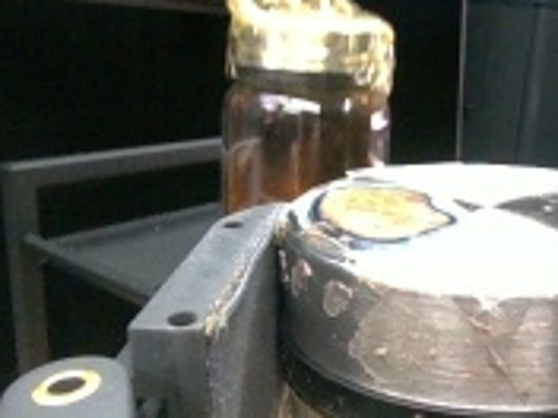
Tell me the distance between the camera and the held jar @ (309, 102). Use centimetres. It's 21.4 centimeters away.
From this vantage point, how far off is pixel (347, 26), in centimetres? It's roughly 21.3 centimeters from the lens.
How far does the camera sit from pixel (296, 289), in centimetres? I'd say 8.5 centimeters.
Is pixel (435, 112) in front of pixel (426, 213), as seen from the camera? No.
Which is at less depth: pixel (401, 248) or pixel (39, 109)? Pixel (401, 248) is closest.
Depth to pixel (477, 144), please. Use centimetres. 158.4 centimeters or so.
